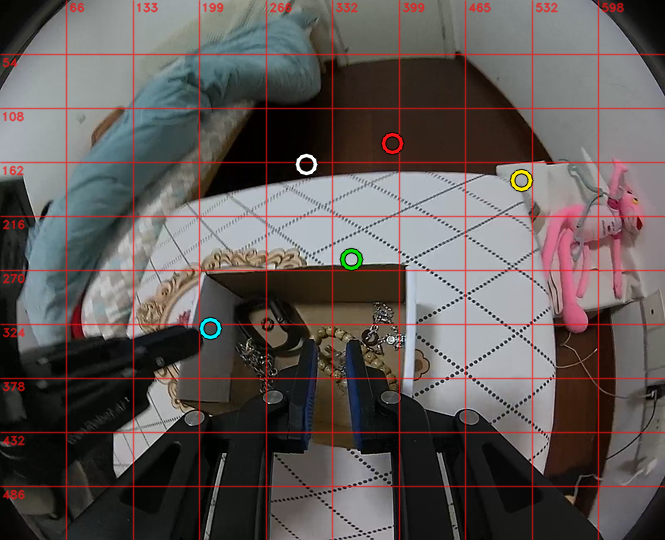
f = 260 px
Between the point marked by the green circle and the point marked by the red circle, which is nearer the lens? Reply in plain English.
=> Of the point marked by the red circle and the point marked by the green circle, nearest the camera position is the point marked by the green circle.
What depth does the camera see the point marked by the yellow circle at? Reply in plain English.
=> The point marked by the yellow circle is at a depth of 488 mm.
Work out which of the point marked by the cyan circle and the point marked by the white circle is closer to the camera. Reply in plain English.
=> The nearer to the camera, of the point marked by the cyan circle and the point marked by the white circle, is the point marked by the cyan circle.
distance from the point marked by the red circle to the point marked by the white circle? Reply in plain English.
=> Measured point to point, the point marked by the red circle and the point marked by the white circle are 382 mm apart.
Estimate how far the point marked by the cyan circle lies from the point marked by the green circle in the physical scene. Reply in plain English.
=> Going straight from the point marked by the green circle to the point marked by the cyan circle covers 155 mm.
